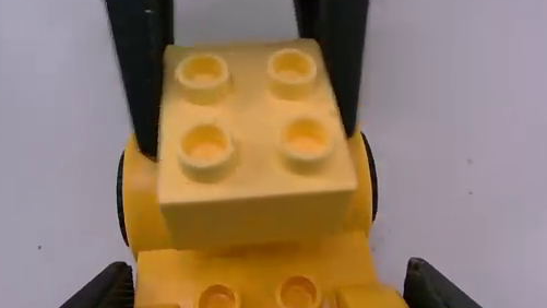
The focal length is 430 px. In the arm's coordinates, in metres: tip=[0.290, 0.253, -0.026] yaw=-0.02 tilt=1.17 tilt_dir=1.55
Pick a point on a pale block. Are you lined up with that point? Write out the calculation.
Pale block: pixel (256, 105)
Spot straight below the gripper: (268, 286)
Error right in the picture ≈ -0.002 m
Error up in the picture ≈ 0.021 m
Picture right, in the arm's axes = (cos(yaw), sin(yaw)) = (cos(-0.02), sin(-0.02)) = (1.000, -0.020)
Picture up, in the arm's axes = (-sin(yaw), cos(yaw)) = (0.020, 1.000)
Move = error right × picture right + error up × picture up = -0.002 × (1.000, -0.020) + 0.021 × (0.020, 1.000) = (-0.002, 0.021) m
Target = tip + move = (0.290, 0.253) + (-0.002, 0.021) = (0.288, 0.274) m
Length of the move = √((-0.002)² + 0.021²) = 0.021 m
Lined up (within 0.02 m)? 0.021 ≥ 0.02, so no
